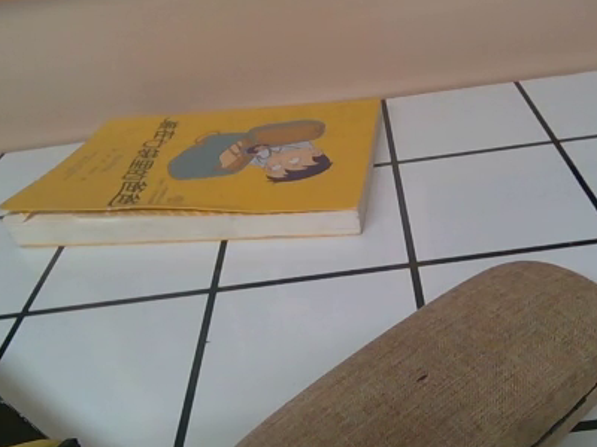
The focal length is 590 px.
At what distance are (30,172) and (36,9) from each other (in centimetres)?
12.0

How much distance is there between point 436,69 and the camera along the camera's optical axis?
455 millimetres

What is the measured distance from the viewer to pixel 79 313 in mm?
303

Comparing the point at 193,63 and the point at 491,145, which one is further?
the point at 193,63

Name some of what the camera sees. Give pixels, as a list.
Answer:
- tan glasses case [423, 425]

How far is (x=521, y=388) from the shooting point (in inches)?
6.74

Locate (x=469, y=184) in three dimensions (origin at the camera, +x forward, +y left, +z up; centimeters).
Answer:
(33.1, -9.8, 2.3)

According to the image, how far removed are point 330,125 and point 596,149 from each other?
16.7 centimetres

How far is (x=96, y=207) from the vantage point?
343 millimetres

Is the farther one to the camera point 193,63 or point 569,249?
point 193,63

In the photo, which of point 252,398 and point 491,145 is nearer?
point 252,398

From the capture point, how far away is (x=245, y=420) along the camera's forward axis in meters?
0.227

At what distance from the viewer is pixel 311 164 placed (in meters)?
0.353

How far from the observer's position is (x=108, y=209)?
0.341 m

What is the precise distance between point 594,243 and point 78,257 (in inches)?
10.88

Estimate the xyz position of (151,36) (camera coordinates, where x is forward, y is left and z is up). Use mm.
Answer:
(460, 109, 140)

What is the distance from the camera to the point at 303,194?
0.325 meters

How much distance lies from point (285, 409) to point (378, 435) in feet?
0.110
